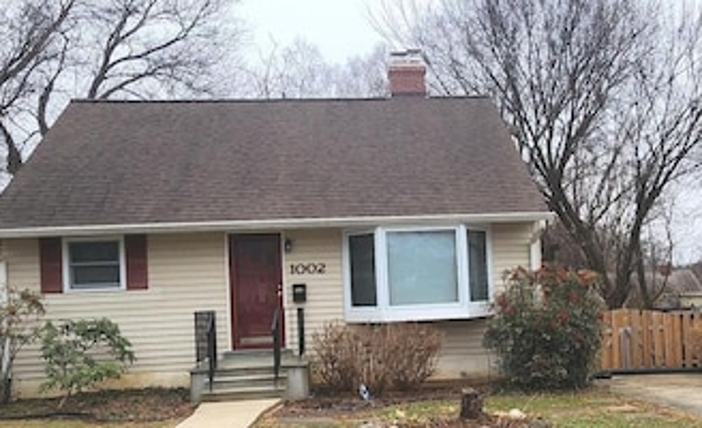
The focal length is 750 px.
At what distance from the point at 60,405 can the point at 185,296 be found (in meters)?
2.54

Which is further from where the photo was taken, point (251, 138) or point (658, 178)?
point (658, 178)

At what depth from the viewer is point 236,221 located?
42.0ft

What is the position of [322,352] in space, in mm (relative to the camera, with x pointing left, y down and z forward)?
(423, 2151, 11659)

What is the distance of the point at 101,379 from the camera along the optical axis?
12.1 m

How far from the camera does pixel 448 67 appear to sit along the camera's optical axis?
21.1 m

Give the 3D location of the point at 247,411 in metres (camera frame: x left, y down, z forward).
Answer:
(1.38, 2.69, 10.26)

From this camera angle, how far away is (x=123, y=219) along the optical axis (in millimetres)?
12953

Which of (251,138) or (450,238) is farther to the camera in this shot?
(251,138)

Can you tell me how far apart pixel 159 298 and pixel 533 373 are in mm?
6424

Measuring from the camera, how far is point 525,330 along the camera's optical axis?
11396mm

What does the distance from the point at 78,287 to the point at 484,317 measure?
689 cm

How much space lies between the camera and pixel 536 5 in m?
19.8

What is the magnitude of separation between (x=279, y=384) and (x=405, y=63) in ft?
28.9

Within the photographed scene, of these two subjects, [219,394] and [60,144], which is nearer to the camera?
[219,394]

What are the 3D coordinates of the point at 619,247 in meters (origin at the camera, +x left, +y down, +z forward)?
(-8.19, 0.99, 22.01)

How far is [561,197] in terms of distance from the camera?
811 inches

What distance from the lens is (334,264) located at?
43.5 feet

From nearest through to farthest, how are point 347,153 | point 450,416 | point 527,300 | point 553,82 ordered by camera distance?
point 450,416 < point 527,300 < point 347,153 < point 553,82

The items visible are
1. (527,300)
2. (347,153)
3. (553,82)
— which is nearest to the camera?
(527,300)

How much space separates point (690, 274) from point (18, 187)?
48929mm

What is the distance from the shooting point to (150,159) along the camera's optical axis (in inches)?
583

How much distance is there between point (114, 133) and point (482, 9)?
1014 cm
